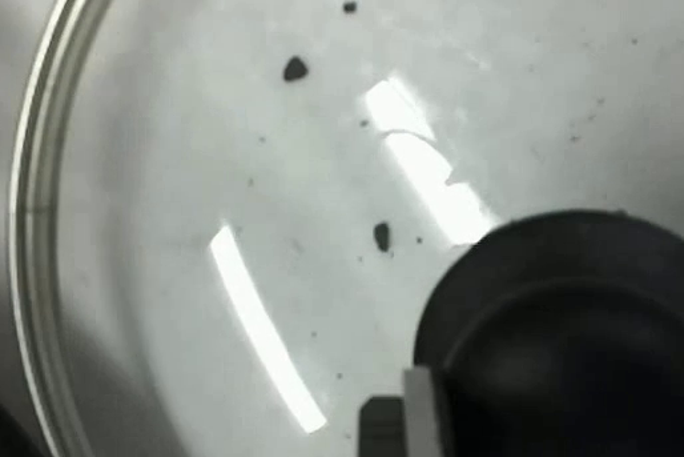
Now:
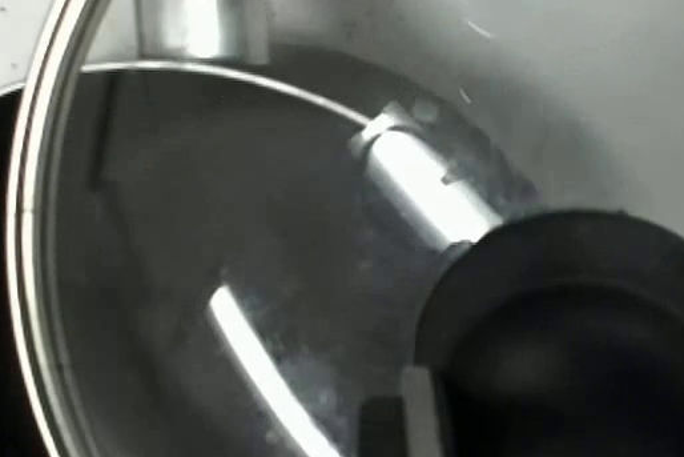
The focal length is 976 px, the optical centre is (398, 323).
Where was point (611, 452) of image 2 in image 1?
moved
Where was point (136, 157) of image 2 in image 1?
out of view
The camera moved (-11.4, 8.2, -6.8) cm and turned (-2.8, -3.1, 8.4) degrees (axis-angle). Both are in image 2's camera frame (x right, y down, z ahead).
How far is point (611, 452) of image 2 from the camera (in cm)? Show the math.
Match in image 1: it moved, so can't triangulate
Depth ≈ 15.9 cm
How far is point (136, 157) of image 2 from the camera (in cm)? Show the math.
Match in image 1: out of view, so can't triangulate
Depth ≈ 22.0 cm
